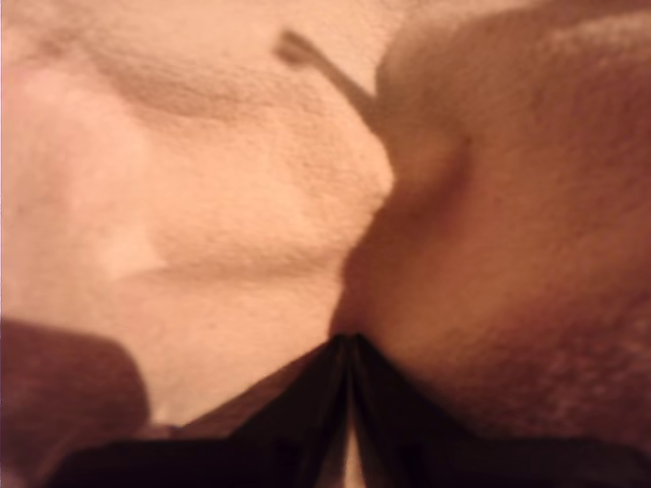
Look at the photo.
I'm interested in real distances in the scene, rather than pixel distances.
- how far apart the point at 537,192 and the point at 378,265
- 0.044 m.
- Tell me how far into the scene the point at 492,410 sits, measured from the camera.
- 0.098 m.
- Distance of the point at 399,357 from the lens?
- 0.118 m.
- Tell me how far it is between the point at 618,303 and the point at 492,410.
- 0.033 m.
